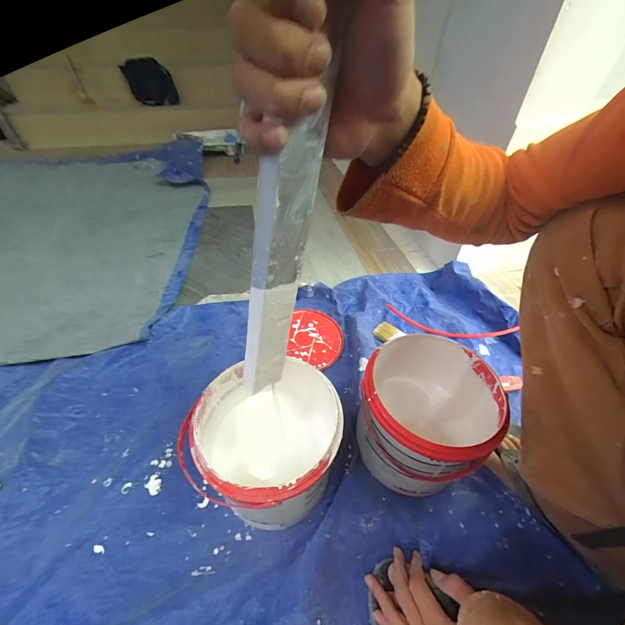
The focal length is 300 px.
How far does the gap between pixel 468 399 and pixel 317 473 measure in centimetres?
29.4

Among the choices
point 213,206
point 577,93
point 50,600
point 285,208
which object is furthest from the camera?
point 213,206

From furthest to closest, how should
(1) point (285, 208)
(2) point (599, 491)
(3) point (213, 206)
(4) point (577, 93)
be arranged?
(3) point (213, 206) > (4) point (577, 93) > (2) point (599, 491) > (1) point (285, 208)

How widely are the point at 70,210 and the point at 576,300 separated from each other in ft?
5.255

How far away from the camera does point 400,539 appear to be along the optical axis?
41.8 centimetres

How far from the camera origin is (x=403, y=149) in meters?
0.216

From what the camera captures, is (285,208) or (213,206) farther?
(213,206)

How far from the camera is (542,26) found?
489 mm

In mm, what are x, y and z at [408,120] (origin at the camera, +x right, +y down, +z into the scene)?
(66, -131, 202)

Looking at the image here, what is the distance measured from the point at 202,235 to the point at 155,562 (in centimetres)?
89.0

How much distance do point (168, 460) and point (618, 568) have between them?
0.634m

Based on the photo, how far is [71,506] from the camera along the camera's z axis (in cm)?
45.0

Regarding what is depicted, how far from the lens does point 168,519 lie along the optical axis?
44.2 centimetres

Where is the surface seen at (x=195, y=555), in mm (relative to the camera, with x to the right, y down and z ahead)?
(-164, 339, 412)

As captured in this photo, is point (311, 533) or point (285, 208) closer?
point (285, 208)

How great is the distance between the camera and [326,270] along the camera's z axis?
900mm

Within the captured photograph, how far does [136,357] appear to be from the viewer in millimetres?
651

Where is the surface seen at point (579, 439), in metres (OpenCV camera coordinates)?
(0.303, 0.144, 0.336)

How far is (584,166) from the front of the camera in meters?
0.239

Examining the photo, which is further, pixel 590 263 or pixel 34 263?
pixel 34 263

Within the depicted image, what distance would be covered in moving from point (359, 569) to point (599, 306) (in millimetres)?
427

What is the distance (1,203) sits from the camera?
48.43 inches

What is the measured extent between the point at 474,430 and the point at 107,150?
92.66 inches
